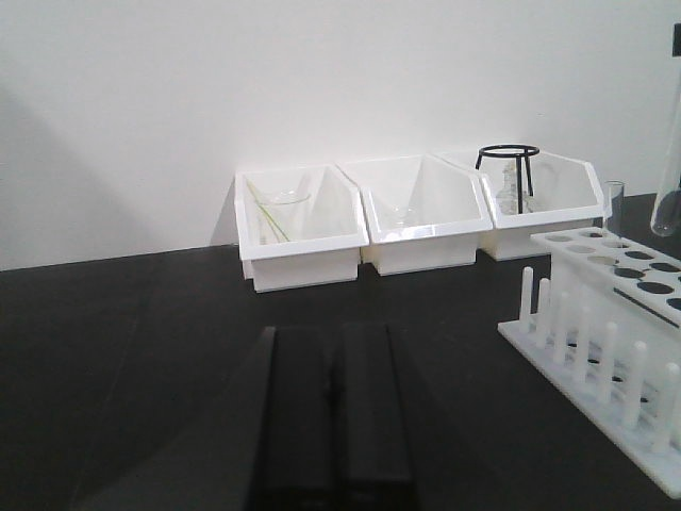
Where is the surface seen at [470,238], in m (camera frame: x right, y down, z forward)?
(0.183, 0.008, 0.674)

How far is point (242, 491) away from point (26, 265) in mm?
869

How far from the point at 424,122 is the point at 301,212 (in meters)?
0.259

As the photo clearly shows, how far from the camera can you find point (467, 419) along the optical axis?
40.5 cm

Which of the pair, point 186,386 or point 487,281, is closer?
point 186,386

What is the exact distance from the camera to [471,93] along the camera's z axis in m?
0.846

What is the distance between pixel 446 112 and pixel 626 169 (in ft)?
1.175

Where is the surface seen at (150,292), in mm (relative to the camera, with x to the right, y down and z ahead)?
(-230, 77, 682)

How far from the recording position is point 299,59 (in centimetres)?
78.4

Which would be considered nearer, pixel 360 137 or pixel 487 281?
pixel 487 281

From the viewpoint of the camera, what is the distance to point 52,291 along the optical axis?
70.8 cm

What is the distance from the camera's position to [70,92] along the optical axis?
29.37 inches

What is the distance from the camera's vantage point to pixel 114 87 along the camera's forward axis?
754 millimetres

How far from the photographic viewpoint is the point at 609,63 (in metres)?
0.870

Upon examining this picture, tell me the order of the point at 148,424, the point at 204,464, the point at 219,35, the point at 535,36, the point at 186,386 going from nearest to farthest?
the point at 204,464 → the point at 148,424 → the point at 186,386 → the point at 219,35 → the point at 535,36

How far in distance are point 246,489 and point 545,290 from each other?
17.94 inches

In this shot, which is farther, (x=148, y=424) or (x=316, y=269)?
(x=316, y=269)

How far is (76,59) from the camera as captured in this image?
735 mm

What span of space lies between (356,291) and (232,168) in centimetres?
30.7

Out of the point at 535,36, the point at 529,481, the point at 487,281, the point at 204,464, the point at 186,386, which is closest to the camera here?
the point at 204,464

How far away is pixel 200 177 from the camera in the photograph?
0.813 m

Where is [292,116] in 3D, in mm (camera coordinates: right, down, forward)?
(-56, -180, 808)

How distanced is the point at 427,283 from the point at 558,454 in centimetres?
29.7
